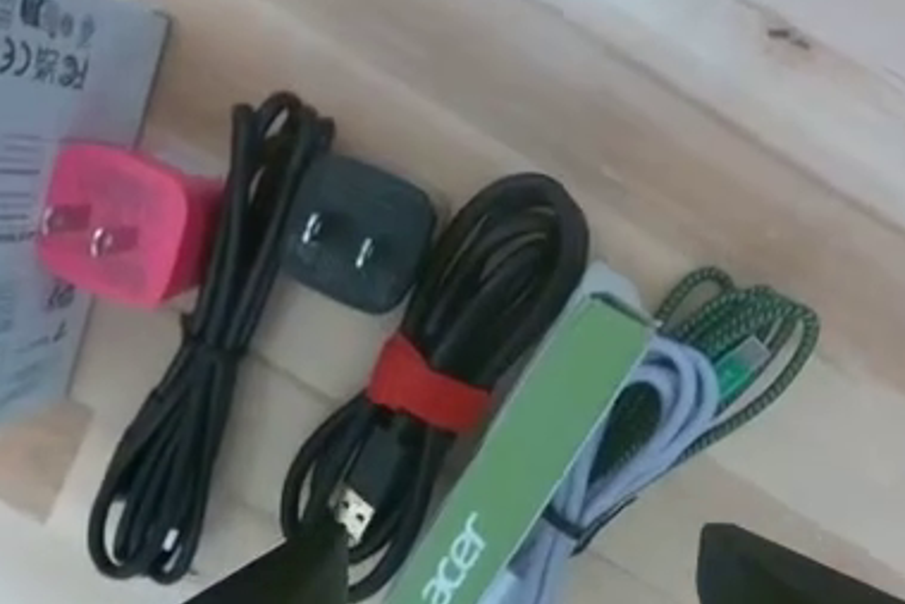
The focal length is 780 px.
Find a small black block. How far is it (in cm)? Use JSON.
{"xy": [354, 235], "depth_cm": 18.2}
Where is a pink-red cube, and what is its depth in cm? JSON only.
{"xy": [115, 223], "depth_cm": 18.6}
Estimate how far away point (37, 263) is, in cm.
19.5
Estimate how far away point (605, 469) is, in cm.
21.0
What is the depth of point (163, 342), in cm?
23.4
